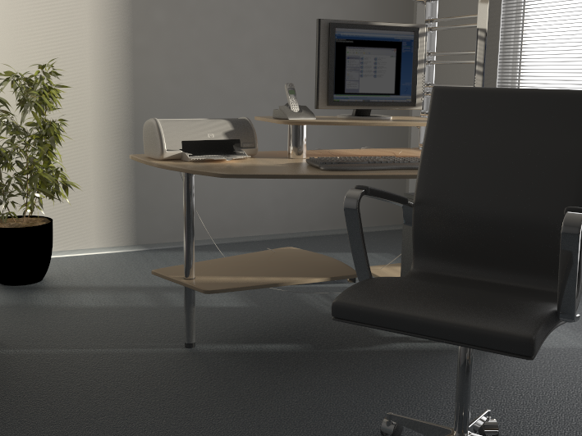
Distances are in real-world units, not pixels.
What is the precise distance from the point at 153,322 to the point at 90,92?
168 cm

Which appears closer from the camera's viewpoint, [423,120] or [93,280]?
[423,120]

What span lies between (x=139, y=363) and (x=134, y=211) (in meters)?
1.86

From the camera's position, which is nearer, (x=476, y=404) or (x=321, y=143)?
(x=476, y=404)

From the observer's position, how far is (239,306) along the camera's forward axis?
342cm

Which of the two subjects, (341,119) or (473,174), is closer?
(473,174)

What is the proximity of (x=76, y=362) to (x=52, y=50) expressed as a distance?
2087 mm

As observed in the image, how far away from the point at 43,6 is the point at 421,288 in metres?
3.11

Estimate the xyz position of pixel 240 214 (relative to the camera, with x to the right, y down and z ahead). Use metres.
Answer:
(-0.33, -0.02, 4.75)

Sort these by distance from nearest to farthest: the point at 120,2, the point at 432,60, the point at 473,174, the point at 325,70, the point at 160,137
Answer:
the point at 473,174, the point at 160,137, the point at 325,70, the point at 432,60, the point at 120,2

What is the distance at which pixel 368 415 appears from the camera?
2.33m

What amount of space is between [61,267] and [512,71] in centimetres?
288

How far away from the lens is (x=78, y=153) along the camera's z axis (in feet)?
14.0

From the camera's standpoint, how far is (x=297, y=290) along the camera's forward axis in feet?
12.1

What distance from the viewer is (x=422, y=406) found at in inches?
94.4

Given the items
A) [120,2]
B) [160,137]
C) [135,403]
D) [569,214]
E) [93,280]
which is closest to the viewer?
[569,214]

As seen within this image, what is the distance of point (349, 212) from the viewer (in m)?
1.86

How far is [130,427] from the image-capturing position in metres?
2.25

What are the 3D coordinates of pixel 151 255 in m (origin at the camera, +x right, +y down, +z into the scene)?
(-0.83, 0.22, 4.38)

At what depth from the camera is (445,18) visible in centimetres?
334

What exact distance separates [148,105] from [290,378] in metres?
2.33

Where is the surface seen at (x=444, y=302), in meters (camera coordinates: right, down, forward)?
(0.36, 0.20, 1.70)

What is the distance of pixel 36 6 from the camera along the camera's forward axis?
404 cm
